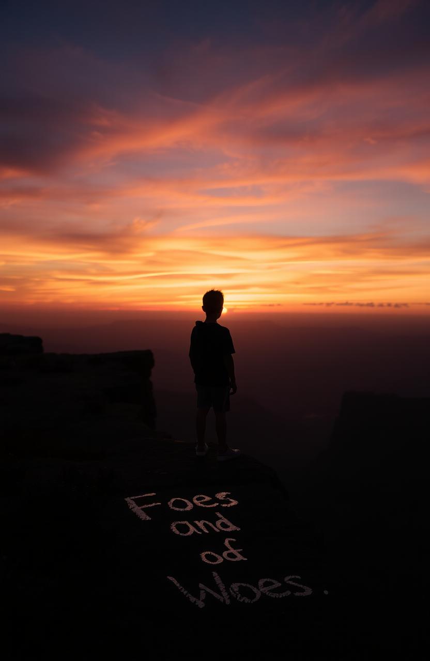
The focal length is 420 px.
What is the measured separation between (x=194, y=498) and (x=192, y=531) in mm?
868

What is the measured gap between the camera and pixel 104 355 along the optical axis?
20.0 meters

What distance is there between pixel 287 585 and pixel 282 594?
15 centimetres

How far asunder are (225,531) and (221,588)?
3.34 feet

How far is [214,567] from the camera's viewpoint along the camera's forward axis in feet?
13.6

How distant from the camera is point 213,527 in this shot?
493 centimetres

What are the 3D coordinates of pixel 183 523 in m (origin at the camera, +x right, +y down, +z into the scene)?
(-0.37, 2.28, 5.00)

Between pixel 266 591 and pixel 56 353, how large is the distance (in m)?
20.0

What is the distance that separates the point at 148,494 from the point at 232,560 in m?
1.88

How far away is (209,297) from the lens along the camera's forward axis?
704cm

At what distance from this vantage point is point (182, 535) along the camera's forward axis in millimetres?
4723

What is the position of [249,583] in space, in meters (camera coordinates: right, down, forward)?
(0.32, 2.35, 3.92)

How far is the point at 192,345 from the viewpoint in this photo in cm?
731

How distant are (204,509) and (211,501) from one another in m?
0.27

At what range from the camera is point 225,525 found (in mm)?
4973

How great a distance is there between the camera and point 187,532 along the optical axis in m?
4.80

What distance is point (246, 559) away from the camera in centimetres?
432

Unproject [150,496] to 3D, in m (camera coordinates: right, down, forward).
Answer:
(-0.87, 2.25, 5.75)
